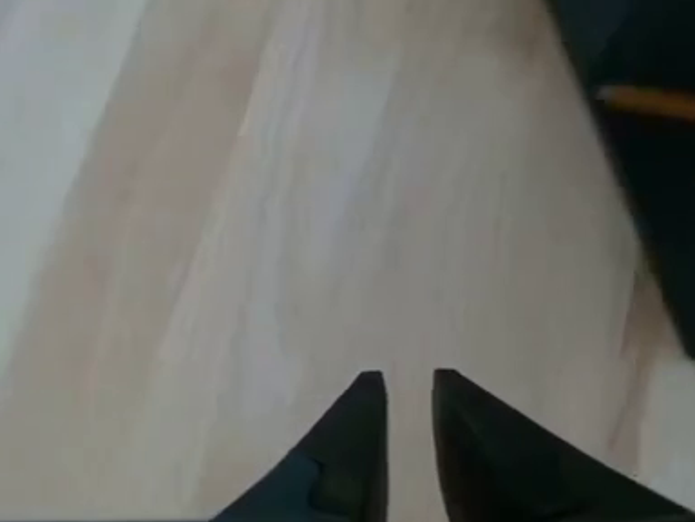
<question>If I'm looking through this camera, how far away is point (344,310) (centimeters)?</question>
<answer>18.7 cm</answer>
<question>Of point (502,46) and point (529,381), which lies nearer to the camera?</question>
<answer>Point (529,381)</answer>
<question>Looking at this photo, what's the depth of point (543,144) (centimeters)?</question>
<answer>20.3 cm</answer>
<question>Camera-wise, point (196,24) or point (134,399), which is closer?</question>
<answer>Point (134,399)</answer>
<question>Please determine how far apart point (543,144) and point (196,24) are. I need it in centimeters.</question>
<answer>13.2 cm</answer>
